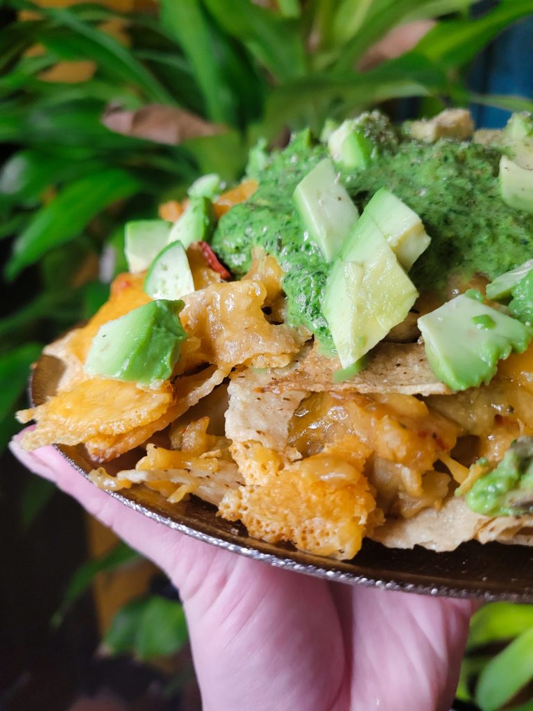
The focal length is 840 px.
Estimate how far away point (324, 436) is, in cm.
26.6
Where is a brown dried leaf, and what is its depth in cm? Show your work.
Location: (159, 123)
Edge pixels: (101, 118), (225, 129)
Size in the image = √((225 - 101)² + (129 - 118)²) = 124 px
Real size ≈ 7.1 cm
Distance = focal length × real size / size in the image = 840 × 7.1 / 124 = 48.1 cm
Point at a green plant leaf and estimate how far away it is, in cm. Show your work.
Location: (346, 93)
Edge pixels: (254, 128), (440, 69)
Size in the image = √((440 - 254)² + (128 - 69)²) = 195 px
Real size ≈ 10.7 cm
Distance = focal length × real size / size in the image = 840 × 10.7 / 195 = 46.1 cm
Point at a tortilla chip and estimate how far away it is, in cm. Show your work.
Location: (371, 379)
Edge pixels: (273, 375), (432, 372)
Size in the image = √((432 - 273)² + (375 - 372)²) = 159 px
Real size ≈ 4.9 cm
Distance = focal length × real size / size in the image = 840 × 4.9 / 159 = 25.9 cm
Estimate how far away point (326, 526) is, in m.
0.246
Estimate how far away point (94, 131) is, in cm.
50.7
